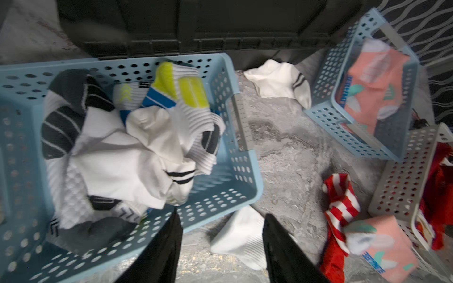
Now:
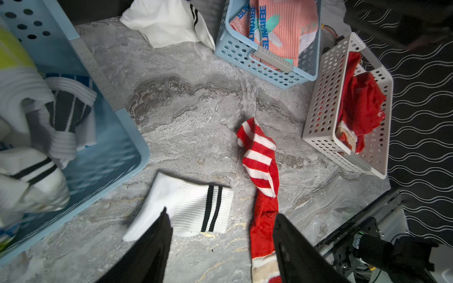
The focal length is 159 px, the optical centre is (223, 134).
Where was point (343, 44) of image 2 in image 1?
[428, 131]
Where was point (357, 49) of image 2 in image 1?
[444, 139]
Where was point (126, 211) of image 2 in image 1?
[212, 224]
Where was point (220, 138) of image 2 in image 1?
[293, 186]
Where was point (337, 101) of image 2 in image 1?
[418, 188]
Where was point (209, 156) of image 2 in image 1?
[282, 199]
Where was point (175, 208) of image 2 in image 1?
[248, 237]
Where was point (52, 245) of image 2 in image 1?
hidden
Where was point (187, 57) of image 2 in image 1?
[281, 109]
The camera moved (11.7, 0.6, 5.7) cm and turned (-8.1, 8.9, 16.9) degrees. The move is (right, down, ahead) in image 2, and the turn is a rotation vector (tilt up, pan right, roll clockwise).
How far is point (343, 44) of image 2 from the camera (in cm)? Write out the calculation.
In image 1: (428, 131)
Lens distortion: small, but non-square pixels can throw off triangulation
Depth ≈ 40.7 cm
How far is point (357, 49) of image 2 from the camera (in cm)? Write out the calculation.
In image 1: (444, 139)
Lens distortion: small, but non-square pixels can throw off triangulation
Depth ≈ 42.9 cm
